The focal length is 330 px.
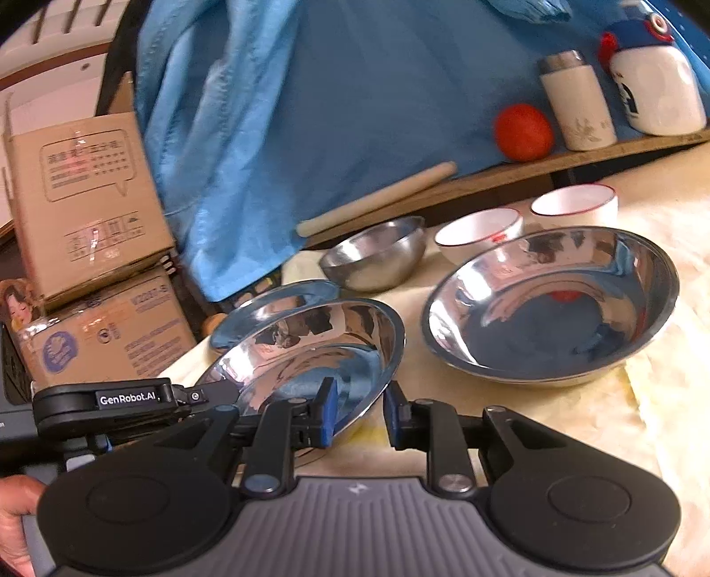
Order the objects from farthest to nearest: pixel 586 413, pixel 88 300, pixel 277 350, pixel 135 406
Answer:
1. pixel 88 300
2. pixel 277 350
3. pixel 135 406
4. pixel 586 413

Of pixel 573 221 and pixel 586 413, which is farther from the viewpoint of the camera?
pixel 573 221

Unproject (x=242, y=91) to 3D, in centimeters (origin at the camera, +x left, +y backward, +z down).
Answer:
(13.0, -29.0, -24.1)

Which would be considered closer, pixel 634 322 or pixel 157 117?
pixel 634 322

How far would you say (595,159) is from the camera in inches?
10.13

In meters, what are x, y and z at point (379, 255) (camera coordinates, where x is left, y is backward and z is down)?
(-0.018, -0.305, -0.050)

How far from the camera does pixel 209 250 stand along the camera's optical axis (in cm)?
37.5

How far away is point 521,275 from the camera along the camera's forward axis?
207 millimetres

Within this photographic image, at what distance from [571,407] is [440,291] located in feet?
0.40

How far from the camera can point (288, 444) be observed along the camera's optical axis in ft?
0.23

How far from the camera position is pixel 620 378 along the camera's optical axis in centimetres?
11.7

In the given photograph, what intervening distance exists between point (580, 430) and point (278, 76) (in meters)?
0.45

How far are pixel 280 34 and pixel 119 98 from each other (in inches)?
9.71

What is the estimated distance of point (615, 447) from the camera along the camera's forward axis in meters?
0.09

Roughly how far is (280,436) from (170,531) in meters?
0.04

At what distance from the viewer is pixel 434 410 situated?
9.1 centimetres

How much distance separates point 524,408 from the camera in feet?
0.45

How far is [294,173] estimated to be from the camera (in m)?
0.44

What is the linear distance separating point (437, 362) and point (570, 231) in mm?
129

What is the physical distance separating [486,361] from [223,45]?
447 millimetres

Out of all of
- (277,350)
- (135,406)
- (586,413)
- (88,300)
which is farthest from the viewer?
(88,300)

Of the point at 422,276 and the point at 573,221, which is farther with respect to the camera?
the point at 422,276

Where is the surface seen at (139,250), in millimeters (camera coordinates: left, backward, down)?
(235, -287, -62)
